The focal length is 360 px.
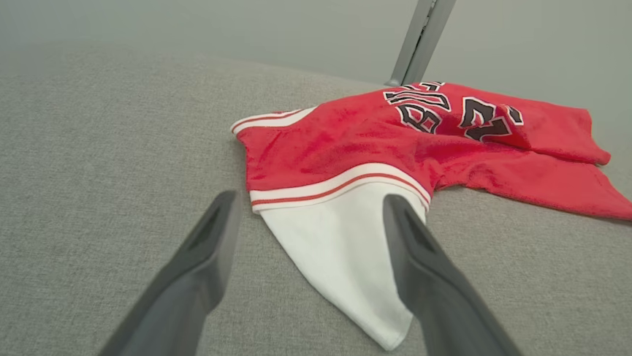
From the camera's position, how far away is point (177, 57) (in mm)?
430

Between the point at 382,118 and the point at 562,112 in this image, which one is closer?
the point at 382,118

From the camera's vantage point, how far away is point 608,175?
0.416 metres

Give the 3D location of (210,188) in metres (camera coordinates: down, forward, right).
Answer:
(0.008, 0.262, -0.078)

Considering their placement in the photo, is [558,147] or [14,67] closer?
[14,67]

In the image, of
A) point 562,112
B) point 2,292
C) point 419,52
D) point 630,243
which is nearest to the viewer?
point 2,292

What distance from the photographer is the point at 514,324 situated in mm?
236

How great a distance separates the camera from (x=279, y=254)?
0.234m

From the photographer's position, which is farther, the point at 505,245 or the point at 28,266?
the point at 505,245

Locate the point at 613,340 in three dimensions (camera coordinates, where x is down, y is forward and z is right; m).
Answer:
(0.113, 0.245, 0.207)

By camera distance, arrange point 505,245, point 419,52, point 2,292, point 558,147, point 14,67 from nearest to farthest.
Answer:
point 2,292 → point 505,245 → point 14,67 → point 558,147 → point 419,52

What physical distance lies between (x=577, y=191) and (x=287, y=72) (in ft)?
1.140

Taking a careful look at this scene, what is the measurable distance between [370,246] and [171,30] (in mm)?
734

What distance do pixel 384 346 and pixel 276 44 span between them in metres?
0.725

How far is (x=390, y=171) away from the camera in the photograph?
0.265 m

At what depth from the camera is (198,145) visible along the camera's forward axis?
0.973 ft

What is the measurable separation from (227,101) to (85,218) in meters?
0.183

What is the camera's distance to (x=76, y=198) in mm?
233

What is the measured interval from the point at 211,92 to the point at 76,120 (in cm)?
12.9

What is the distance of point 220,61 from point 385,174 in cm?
29.4

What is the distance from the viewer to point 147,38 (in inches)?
30.18

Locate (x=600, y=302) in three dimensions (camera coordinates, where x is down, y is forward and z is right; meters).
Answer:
(0.093, 0.266, 0.212)

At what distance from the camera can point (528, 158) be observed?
370 mm
